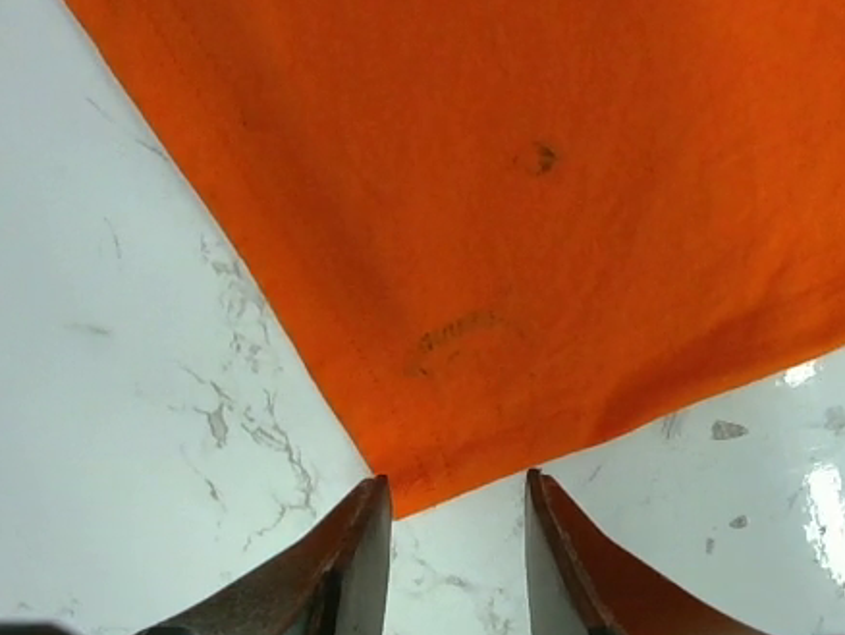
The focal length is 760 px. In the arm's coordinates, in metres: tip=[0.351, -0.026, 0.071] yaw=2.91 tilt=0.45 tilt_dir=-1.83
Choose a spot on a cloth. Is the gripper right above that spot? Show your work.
Cloth: pixel (548, 190)
Going straight down, the gripper lands at: (453, 379)
Offset right in the image ~ 0.023 m
Offset up in the image ~ 0.050 m
Image right, in the arm's axes = (cos(yaw), sin(yaw)) = (cos(2.91), sin(2.91)) = (-0.973, 0.230)
Image up, in the arm's axes = (-sin(yaw), cos(yaw)) = (-0.230, -0.973)
Move = offset right * image right + offset up * image up = 0.023 * (-0.973, 0.230) + 0.050 * (-0.230, -0.973) = (-0.034, -0.043) m
Target = tip + move = (0.351, -0.026) + (-0.034, -0.043) = (0.317, -0.069) m
Length of the move = sqrt((-0.034)**2 + (-0.043)**2) = 0.055 m
Lined up (within 0.02 m)? 0.055 >= 0.02, so no
